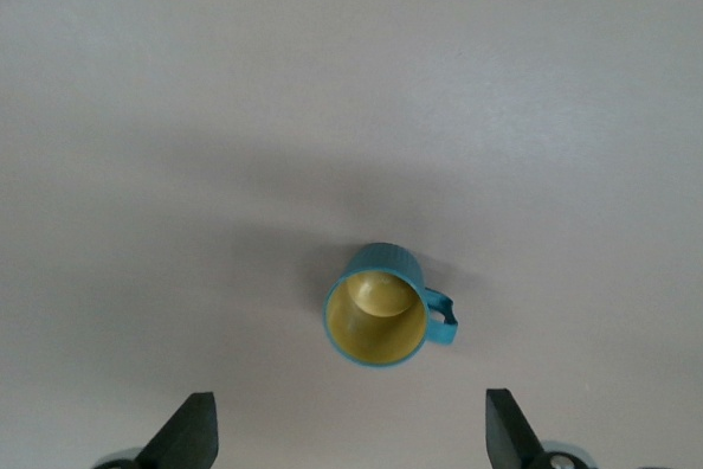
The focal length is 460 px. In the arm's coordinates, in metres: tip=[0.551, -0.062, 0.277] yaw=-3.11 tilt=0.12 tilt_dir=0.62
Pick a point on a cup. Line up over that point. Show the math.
Cup: pixel (380, 319)
Spot straight below the gripper: (392, 255)
Offset right in the image ≈ -0.014 m
Offset up in the image ≈ -0.071 m
Image right, in the arm's axes = (cos(yaw), sin(yaw)) = (cos(-3.11), sin(-3.11)) = (-1.000, -0.032)
Image up, in the arm's axes = (-sin(yaw), cos(yaw)) = (0.032, -1.000)
Move = offset right × image right + offset up × image up = -0.014 × (-1.000, -0.032) + (-0.071) × (0.032, -1.000) = (0.012, 0.071) m
Target = tip + move = (0.551, -0.062) + (0.012, 0.071) = (0.563, 0.009) m
Length of the move = √(0.012² + 0.071²) = 0.072 m
Lined up before moving (within 0.02 m)? 0.072 ≥ 0.02, so no
